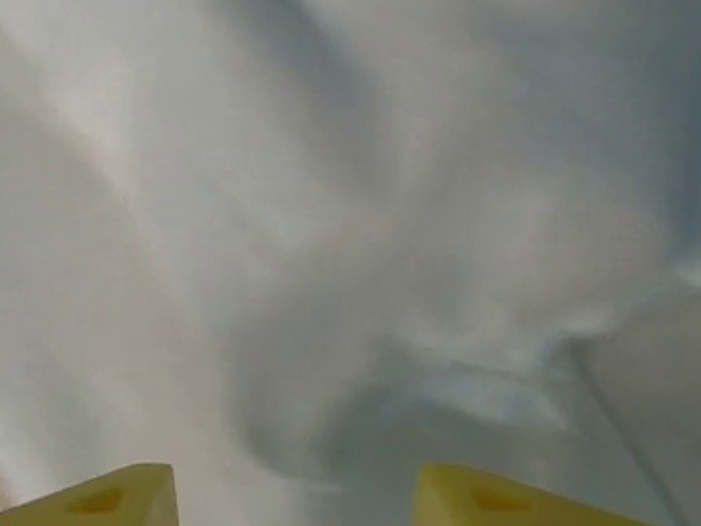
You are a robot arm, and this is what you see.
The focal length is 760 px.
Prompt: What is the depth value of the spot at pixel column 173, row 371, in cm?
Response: 14.4

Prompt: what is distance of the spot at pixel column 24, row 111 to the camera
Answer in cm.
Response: 14.3

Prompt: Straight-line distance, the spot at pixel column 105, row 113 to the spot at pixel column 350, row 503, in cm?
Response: 8.8

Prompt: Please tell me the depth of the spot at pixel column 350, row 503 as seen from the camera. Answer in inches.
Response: 5.7

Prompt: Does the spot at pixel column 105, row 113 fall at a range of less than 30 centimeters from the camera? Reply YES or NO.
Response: YES

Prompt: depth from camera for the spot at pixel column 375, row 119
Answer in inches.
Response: 5.3

